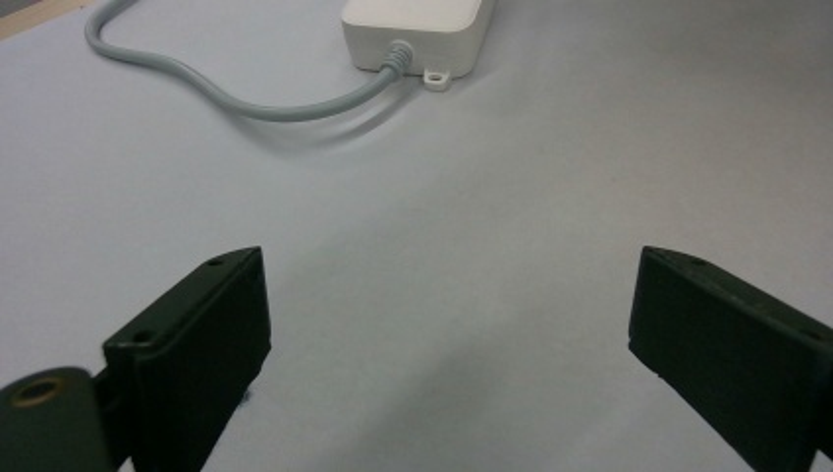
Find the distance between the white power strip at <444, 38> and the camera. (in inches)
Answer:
8.2 inches
